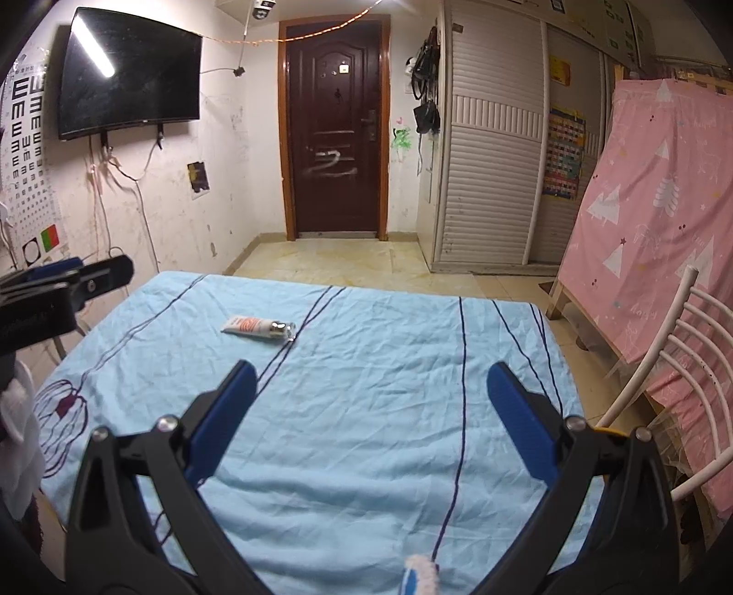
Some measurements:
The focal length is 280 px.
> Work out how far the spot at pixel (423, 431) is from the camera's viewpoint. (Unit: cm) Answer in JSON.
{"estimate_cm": 19}
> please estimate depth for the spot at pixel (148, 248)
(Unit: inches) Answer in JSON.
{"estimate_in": 40}
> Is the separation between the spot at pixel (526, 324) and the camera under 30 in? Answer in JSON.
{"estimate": true}
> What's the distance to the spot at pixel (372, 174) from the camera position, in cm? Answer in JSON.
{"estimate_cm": 226}
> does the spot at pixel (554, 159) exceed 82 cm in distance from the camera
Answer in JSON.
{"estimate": true}
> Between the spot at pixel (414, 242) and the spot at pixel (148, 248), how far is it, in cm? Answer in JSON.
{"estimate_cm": 206}
